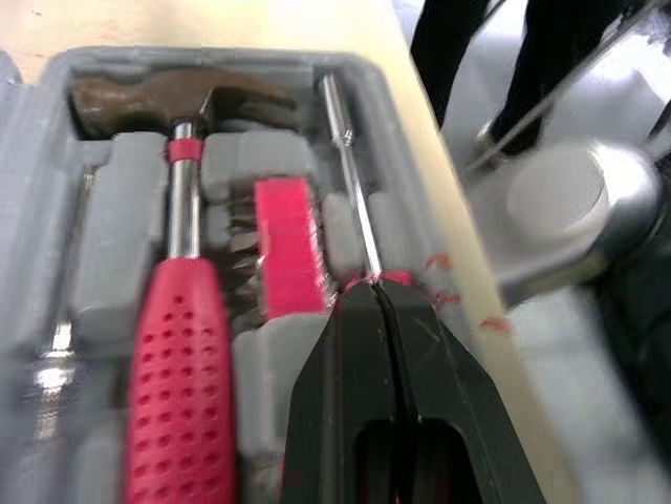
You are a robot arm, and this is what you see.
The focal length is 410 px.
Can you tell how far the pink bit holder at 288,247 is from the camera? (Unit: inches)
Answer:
The pink bit holder at 288,247 sits about 4.4 inches away.
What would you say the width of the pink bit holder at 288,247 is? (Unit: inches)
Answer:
0.7 inches
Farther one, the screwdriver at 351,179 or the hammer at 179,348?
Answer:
Farther: the screwdriver
